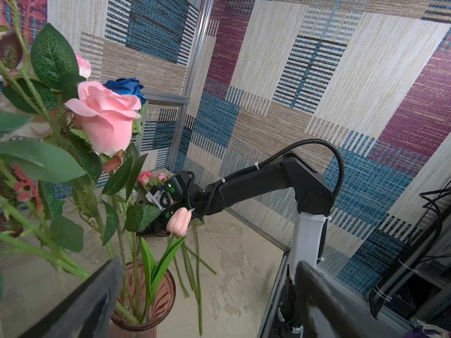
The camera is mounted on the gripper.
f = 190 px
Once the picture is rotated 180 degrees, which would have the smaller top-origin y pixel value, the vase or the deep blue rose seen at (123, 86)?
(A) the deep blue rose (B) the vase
B
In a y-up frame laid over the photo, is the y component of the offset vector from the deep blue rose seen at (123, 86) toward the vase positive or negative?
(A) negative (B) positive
A
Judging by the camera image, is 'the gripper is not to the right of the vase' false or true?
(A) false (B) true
A
